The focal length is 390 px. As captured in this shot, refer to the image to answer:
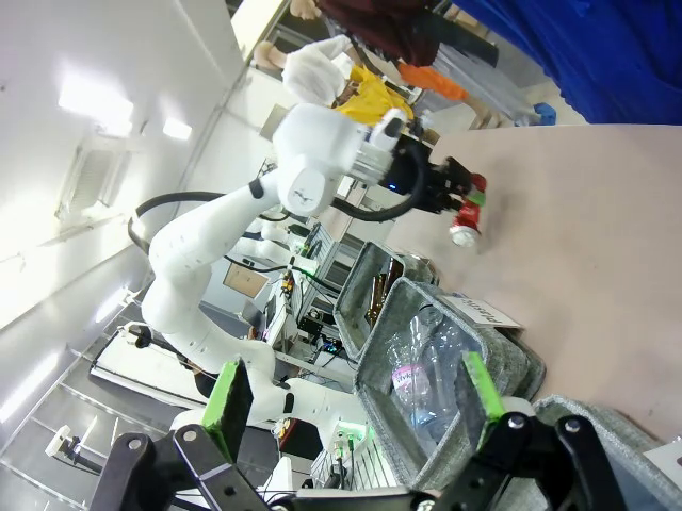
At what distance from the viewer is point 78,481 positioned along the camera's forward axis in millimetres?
2419

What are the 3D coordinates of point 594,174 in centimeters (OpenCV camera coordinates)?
(34.4, -12.3, 44.0)

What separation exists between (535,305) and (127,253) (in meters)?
4.878

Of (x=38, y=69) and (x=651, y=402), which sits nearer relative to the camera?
(x=651, y=402)

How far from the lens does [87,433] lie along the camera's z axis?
288.3cm

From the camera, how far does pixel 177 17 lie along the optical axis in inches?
112.79

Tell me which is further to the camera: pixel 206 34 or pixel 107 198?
pixel 206 34

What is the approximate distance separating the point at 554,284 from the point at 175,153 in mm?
5062

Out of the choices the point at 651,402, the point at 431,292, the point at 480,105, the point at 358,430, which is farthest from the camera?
the point at 480,105

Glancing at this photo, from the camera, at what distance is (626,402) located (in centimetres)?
28.2

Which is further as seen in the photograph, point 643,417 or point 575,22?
point 575,22

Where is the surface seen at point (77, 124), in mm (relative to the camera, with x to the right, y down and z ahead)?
(-1982, -1050, 2273)

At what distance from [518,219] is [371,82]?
7.183ft

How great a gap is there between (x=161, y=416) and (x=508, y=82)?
13.540 ft

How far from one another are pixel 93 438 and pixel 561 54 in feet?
13.574

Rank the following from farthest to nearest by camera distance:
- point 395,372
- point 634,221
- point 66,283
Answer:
1. point 66,283
2. point 395,372
3. point 634,221

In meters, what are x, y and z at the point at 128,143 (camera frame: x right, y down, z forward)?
(-2.057, -1.166, 3.200)

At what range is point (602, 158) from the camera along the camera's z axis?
431 mm

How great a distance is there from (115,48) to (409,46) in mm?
2182

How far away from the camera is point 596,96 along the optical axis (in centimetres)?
48.2

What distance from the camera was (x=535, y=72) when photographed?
2221 mm

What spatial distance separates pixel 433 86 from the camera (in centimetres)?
249.0

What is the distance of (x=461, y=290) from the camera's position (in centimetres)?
64.7
